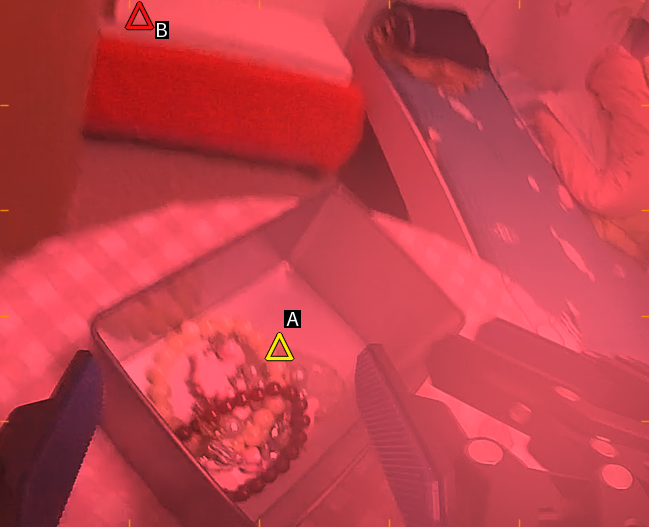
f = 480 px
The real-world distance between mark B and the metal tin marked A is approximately 106.2 centimeters.
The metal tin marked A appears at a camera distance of 25.2 centimeters.
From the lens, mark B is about 99.3 centimeters away.
